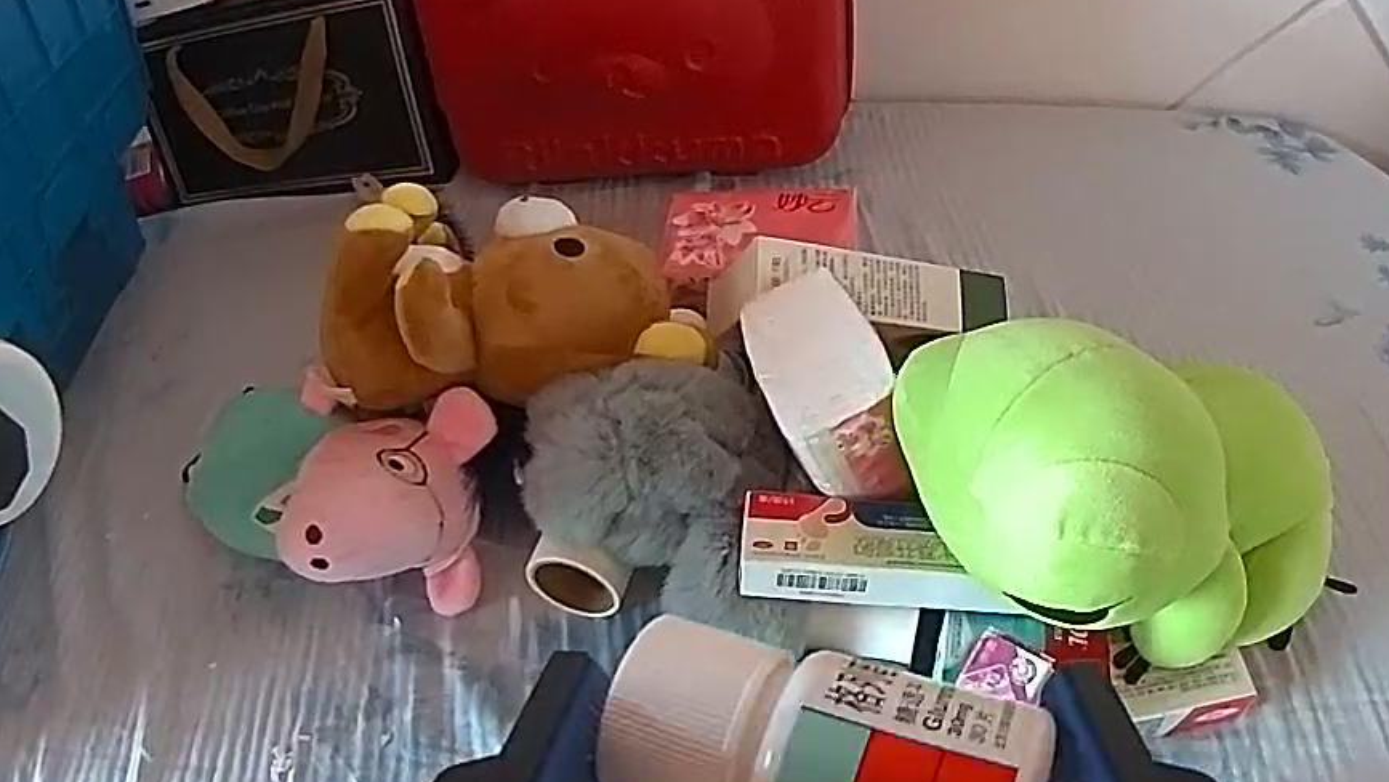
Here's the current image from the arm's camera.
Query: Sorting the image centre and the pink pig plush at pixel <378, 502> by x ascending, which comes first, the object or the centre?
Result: The object
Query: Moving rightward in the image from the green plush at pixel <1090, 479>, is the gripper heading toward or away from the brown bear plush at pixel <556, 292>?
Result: Away from
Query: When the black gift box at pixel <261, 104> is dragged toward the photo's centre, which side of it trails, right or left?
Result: Left
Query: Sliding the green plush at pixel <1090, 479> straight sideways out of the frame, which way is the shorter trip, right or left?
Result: Right
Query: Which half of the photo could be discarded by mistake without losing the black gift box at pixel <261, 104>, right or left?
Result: Right
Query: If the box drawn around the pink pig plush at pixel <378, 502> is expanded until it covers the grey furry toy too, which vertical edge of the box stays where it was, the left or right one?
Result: Left
